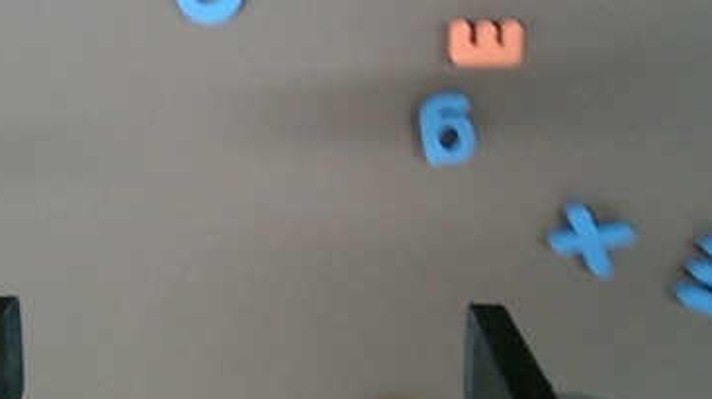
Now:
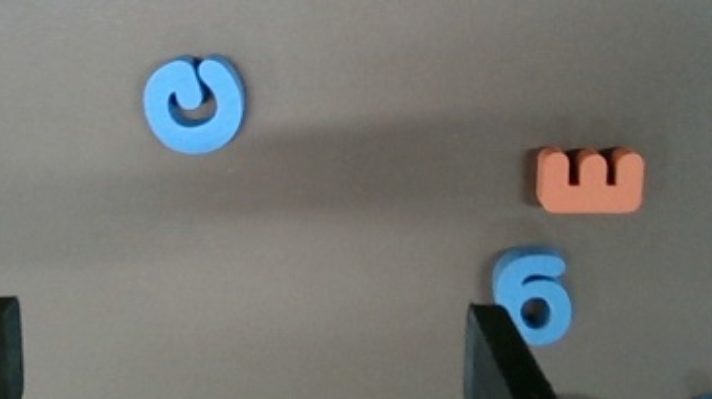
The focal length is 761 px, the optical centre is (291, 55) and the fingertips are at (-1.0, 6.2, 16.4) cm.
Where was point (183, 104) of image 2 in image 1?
out of view
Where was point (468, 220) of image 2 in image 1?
[401, 71]
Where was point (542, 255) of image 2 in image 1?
[454, 97]
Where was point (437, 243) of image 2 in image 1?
[378, 89]
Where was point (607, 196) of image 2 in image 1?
[497, 55]
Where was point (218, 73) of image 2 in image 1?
out of view
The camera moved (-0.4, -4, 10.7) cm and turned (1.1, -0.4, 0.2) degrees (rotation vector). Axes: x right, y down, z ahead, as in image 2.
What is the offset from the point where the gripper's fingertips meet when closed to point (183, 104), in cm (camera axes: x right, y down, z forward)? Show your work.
Same point in image 1: out of view, so can't triangulate
Depth ≈ 24.5 cm
Right of the camera = (x - centre x) × depth / focal length = (183 - 291) × 24.5 / 761 = -3.5 cm
Down from the camera = (y - centre y) × depth / focal length = (104 - 55) × 24.5 / 761 = 1.6 cm
From the fingertips = (right, down, depth) - fingertips = (-3.5, 1.6, 24.5) - (-1.0, 6.2, 16.4) = (-2.5, -4.6, 8.1) cm
Would closing now pinch that exact spot? no
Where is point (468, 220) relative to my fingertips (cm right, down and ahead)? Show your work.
Same point in image 1: (401, 71)
Lens distortion: small
Without the rotation = (401, 71) rotated by (-1.1, 0.4, -0.2) degrees = (407, 85)
Disparity in y = 85 - 220 = -135 px
Pixels from centre = 85 - 55 = 30 px
Depth = (focal length × move down - pixels from centre × move ahead) / disparity = (761 × (-4) - 30 × 10.7) / (-135) = (-3044 - 321) / (-135) = -3365 / (-135) = 24.9 cm
Right of the camera = (x - centre x) × depth / focal length = (468 - 291) × 24.9 / 761 = 5.8 cm
Down from the camera = (y - centre y) × depth / focal length = (220 - 55) × 24.9 / 761 = 5.4 cm
From the fingertips = (right, down, depth) - fingertips = (5.8, 5.4, 24.9) - (-1.0, 6.2, 16.4) = (6.8, -0.8, 8.5) cm
Would closing now pinch that exact spot? no
